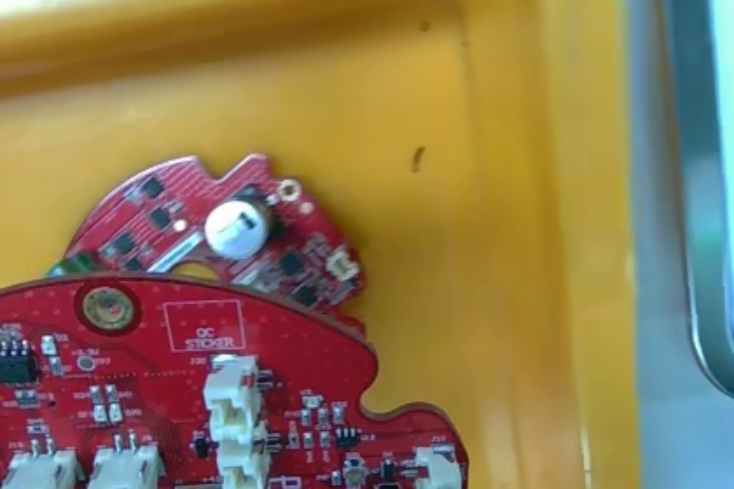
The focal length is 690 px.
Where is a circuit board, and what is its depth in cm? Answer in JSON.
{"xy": [161, 219], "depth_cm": 19.9}
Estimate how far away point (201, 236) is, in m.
0.200
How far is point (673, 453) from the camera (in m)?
0.251
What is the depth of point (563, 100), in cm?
14.0
